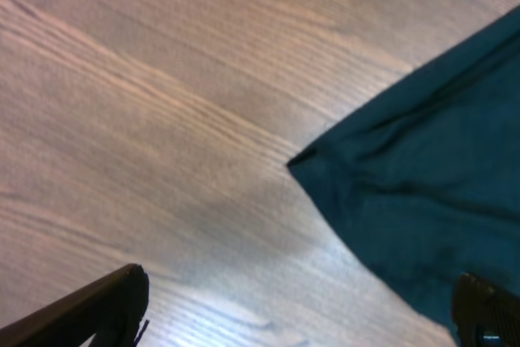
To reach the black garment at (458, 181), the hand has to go right.
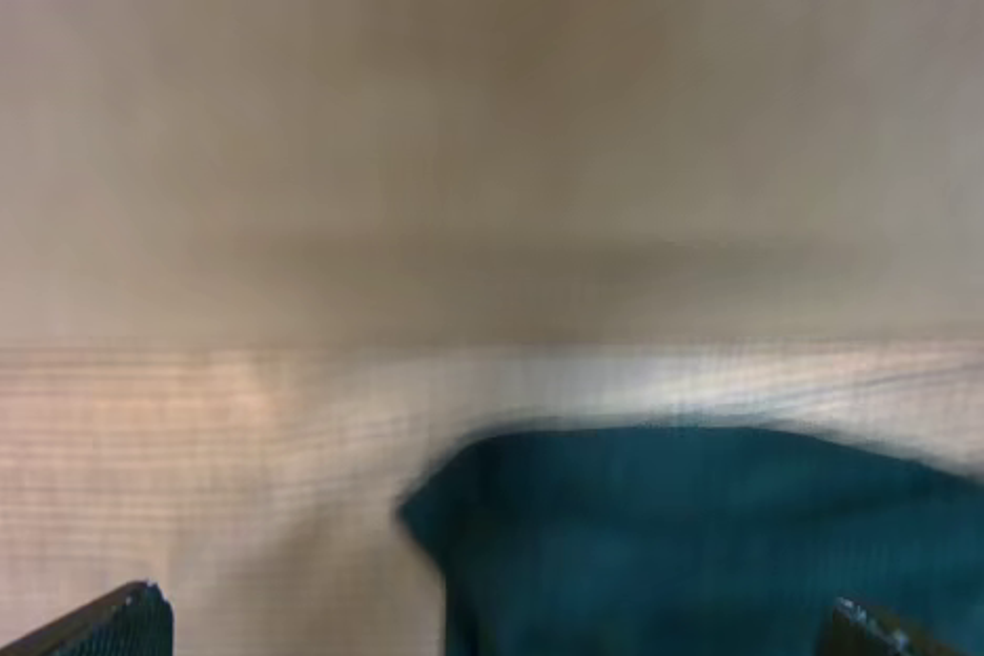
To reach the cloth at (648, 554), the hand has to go right.
